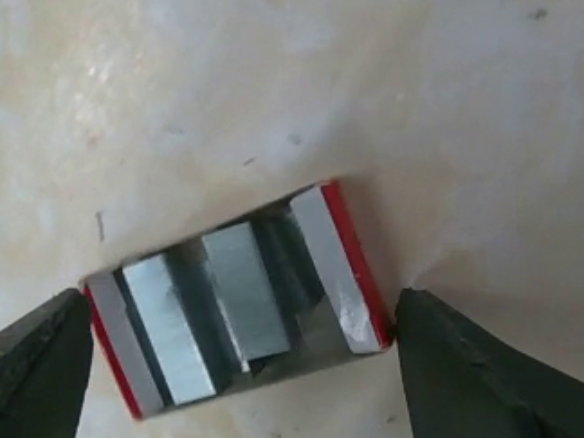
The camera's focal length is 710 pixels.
I want to know how far point [516, 42] is from the camera. Use cm. Tell me briefly. 13.8 cm from the camera.
Please identify which of point [53, 276] and point [251, 101] is nearest the camera. Tell me briefly. That would be point [251, 101].
What's the distance to point [397, 406] from the camera position? Use cm. Tell me briefly. 15.9 cm.
Which one's nearer, point [47, 125] or point [363, 0]? Tell me briefly. Point [363, 0].
